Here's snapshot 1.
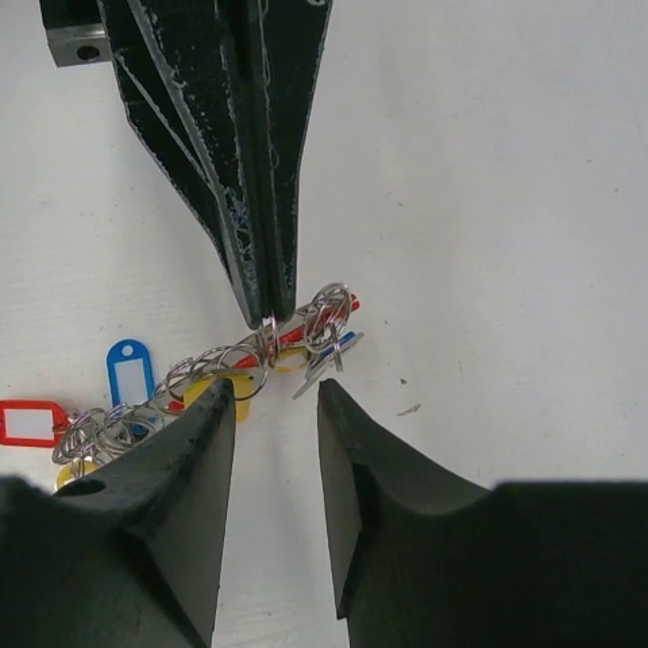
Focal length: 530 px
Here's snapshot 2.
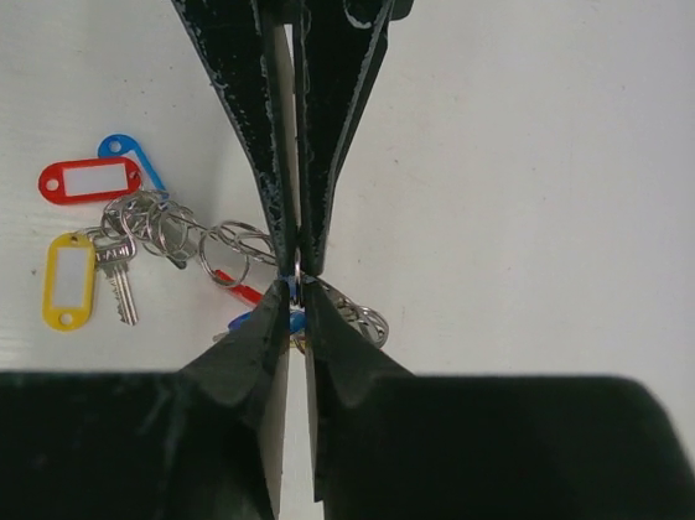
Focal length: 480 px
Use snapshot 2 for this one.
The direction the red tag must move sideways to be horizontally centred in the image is right.
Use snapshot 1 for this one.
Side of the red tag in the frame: left.
